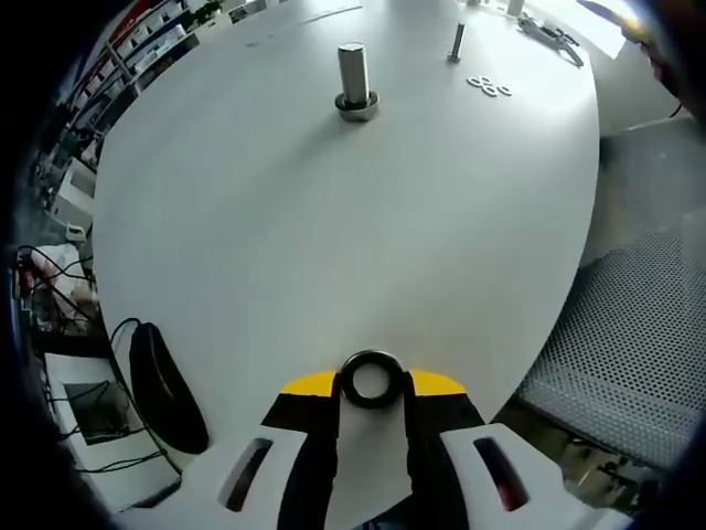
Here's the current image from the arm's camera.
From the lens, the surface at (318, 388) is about 0.088 m away.
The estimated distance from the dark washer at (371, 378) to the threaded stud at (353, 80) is 0.202 m.
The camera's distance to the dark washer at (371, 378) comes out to 0.125 m.
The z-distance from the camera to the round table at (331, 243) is 0.143 m.
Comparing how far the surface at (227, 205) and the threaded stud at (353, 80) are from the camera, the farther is the surface at (227, 205).
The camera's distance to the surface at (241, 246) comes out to 0.145 m.
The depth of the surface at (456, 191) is 0.150 m.
